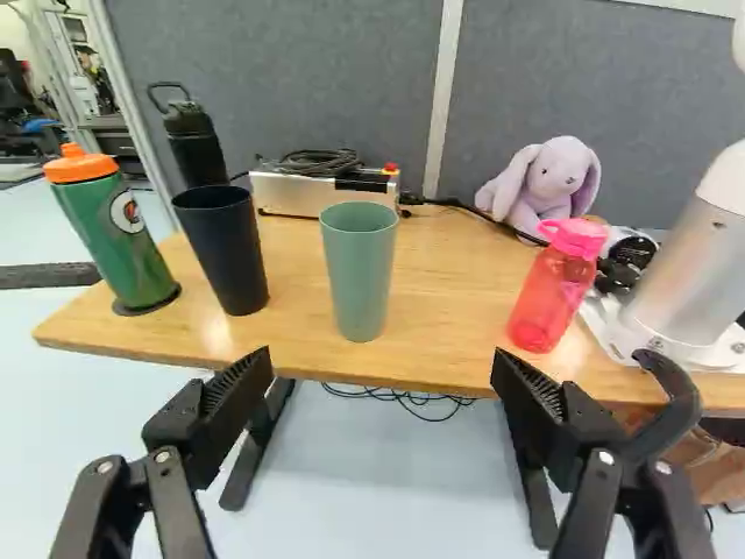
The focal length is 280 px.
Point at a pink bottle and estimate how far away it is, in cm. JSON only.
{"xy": [554, 295], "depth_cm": 31.9}
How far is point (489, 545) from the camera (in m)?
0.711
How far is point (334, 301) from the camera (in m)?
0.350
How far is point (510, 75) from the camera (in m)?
0.635
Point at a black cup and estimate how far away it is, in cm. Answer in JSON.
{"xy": [224, 252], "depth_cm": 34.0}
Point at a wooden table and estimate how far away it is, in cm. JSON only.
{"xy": [448, 302], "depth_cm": 44.9}
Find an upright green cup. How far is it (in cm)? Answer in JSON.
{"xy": [359, 273], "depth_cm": 30.2}
